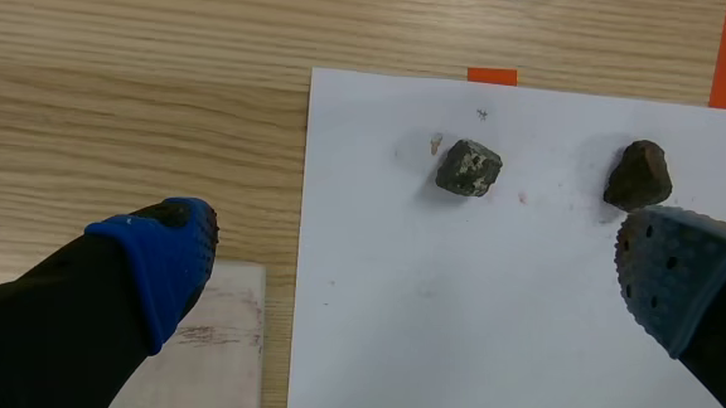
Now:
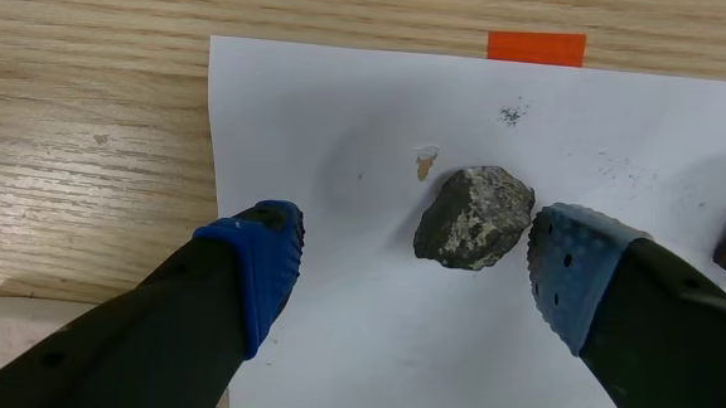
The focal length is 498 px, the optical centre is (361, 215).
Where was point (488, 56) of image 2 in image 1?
[468, 79]
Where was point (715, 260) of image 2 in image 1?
[604, 200]
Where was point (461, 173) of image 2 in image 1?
[460, 141]
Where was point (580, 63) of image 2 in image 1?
[515, 84]
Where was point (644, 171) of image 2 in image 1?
[557, 146]
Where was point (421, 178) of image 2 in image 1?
[433, 153]
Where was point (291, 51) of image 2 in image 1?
[359, 77]
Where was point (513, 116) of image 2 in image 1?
[484, 114]
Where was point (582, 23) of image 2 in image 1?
[514, 64]
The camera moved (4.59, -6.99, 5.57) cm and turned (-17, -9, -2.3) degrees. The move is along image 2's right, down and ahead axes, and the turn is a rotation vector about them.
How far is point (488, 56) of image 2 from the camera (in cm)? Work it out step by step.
Same point in image 1: (468, 79)
Lens distortion: small
With the camera's turn undone = (468, 79) rotated by (17, 9, 2.3) degrees = (586, -106)
Parallax in y = -106 − 56 = -162 px
Pixels from centre = -106 − 215 = -321 px
Depth = (focal length × move down − pixels from centre × move ahead) ÷ parallax = (498 × (-6.99) − (-321) × 5.57) ÷ (-162) = (-3481.02 − (-1787.97)) ÷ (-162) = -1693.05 ÷ (-162) = 10.5 cm
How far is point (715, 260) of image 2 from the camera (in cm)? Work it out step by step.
Same point in image 1: (604, 200)
Lens distortion: small
With the camera's turn undone = (604, 200) rotated by (17, 9, 2.3) degrees = (732, 50)
Parallax in y = 50 − 260 = -210 px
Pixels from centre = 50 − 215 = -165 px
Depth = (focal length × move down − pixels from centre × move ahead) ÷ parallax = (498 × (-6.99) − (-165) × 5.57) ÷ (-210) = (-3481.02 − (-919.05)) ÷ (-210) = -2561.97 ÷ (-210) = 12.2 cm
